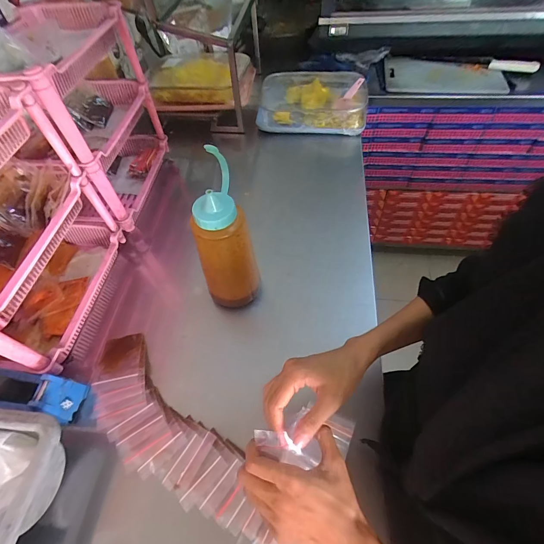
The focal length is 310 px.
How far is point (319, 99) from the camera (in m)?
0.850
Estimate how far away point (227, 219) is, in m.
0.443
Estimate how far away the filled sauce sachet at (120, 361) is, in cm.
51.2
